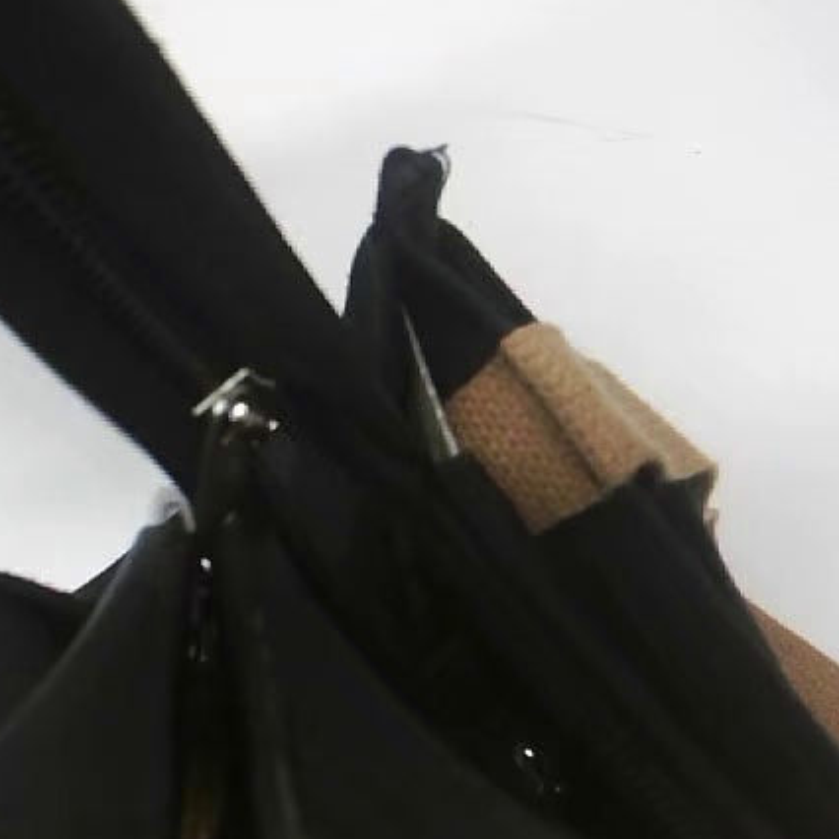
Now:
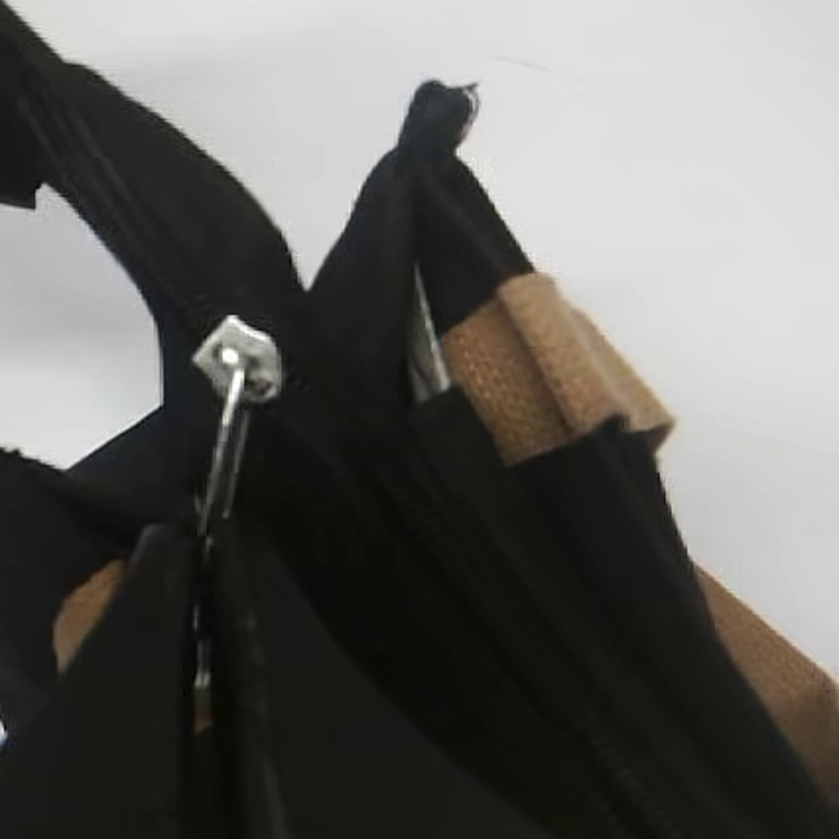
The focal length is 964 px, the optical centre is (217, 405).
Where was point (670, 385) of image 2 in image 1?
[721, 422]
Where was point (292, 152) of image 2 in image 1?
[302, 221]
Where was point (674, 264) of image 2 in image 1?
[710, 296]
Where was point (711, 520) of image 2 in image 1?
[782, 563]
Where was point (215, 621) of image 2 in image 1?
on the gripper
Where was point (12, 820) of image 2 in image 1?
on the gripper
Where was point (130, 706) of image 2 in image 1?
on the gripper
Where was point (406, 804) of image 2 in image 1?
on the gripper
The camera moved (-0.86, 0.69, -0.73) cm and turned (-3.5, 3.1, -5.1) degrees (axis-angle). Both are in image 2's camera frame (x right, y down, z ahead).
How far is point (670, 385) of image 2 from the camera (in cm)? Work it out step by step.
Same point in image 1: (721, 422)
Lens distortion: small
Corrected for the turn = (721, 422) rotated by (3.5, -3.1, 5.1) degrees = (655, 405)
Parallax in y = 405 - 385 = 20 px
Pixels from centre = 405 - 405 = 0 px
Depth = (focal length * move down - pixels from centre * move ahead) / parallax = (964 * 0.69 - 0 * (-0.73)) / 20 = (665.16 - 0) / 20 = 665.16 / 20 = 33.3 cm
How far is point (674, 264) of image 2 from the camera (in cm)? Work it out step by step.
Same point in image 1: (710, 296)
Lens distortion: small
Corrected for the turn = (710, 296) rotated by (3.5, -3.1, 5.1) degrees = (659, 281)
Parallax in y = 281 - 264 = 17 px
Pixels from centre = 281 - 405 = -124 px
Depth = (focal length * move down - pixels from centre * move ahead) / parallax = (964 * 0.69 - (-124) * (-0.73)) / 17 = (665.16 - 90.52) / 17 = 574.64 / 17 = 33.8 cm
